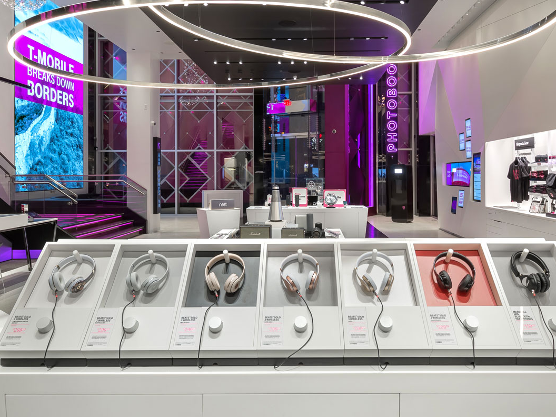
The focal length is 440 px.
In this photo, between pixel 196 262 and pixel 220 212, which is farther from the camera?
pixel 220 212

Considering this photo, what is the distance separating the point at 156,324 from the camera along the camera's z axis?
6.01ft

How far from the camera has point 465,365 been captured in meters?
1.74

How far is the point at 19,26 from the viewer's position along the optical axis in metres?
4.17

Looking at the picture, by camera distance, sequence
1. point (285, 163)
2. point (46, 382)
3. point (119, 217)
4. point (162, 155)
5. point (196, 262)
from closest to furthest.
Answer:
point (46, 382), point (196, 262), point (119, 217), point (285, 163), point (162, 155)

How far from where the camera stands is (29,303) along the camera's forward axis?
78.1 inches

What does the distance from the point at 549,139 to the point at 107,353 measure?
7822 mm

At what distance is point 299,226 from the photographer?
19.2 ft

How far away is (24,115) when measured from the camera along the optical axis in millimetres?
11707

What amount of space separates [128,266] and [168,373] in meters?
0.58

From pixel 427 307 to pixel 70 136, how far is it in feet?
47.6

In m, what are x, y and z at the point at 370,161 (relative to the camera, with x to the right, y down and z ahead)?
(3.52, -1.78, 16.14)

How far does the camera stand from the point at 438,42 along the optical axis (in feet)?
35.4

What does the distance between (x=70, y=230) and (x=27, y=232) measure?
112 cm

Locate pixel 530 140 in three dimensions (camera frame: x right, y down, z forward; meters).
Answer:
(4.68, -1.26, 7.80)

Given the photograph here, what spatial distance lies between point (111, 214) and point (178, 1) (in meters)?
8.59

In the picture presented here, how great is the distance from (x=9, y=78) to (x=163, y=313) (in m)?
11.3

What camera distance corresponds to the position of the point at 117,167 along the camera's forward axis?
17.2 metres

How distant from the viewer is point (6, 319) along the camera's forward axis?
2.18m

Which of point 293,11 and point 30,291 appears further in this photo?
point 293,11

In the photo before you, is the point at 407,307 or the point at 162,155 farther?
the point at 162,155

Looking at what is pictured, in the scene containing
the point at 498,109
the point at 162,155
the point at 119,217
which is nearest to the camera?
the point at 498,109

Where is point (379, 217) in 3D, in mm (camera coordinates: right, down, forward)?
(3682, 289, 15637)
